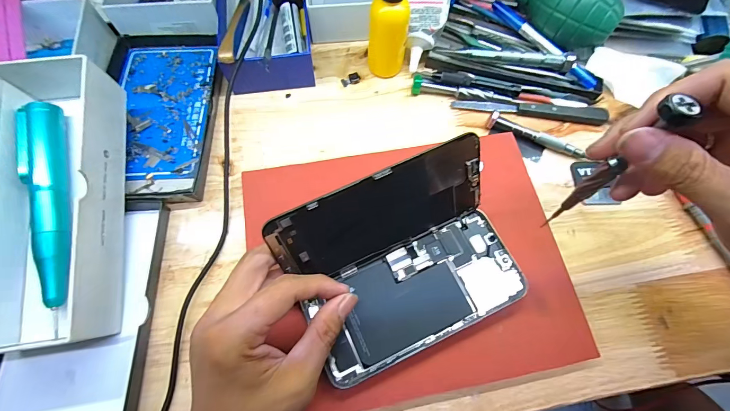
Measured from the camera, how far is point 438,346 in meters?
0.241

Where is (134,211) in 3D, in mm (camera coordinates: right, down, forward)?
(-188, 5, 277)

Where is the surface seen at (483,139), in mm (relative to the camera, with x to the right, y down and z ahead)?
(109, -61, 311)

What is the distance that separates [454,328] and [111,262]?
252 millimetres

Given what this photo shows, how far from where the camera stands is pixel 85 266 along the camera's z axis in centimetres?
22.0

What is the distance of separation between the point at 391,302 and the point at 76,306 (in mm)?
203

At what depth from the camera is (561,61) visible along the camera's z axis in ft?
1.033

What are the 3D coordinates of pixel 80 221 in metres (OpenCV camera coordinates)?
(-0.186, 0.011, 0.221)

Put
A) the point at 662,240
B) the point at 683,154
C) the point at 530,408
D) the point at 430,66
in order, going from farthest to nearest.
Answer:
the point at 430,66 → the point at 662,240 → the point at 530,408 → the point at 683,154

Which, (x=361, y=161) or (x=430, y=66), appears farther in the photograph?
(x=430, y=66)

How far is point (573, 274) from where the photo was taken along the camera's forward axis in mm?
274

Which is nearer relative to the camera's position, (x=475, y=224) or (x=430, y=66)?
(x=475, y=224)

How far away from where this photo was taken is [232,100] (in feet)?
1.060

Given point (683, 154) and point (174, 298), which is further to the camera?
point (174, 298)

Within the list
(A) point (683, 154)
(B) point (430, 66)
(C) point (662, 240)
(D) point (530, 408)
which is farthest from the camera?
(B) point (430, 66)

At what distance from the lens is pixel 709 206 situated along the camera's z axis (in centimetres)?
16.2

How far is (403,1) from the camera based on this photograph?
11.17 inches

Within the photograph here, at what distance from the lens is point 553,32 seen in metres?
0.329

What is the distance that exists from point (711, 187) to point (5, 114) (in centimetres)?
43.9

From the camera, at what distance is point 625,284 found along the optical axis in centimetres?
27.4

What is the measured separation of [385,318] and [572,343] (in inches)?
5.44

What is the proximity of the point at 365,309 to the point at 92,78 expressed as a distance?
0.259 metres

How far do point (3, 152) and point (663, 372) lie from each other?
1.667 ft
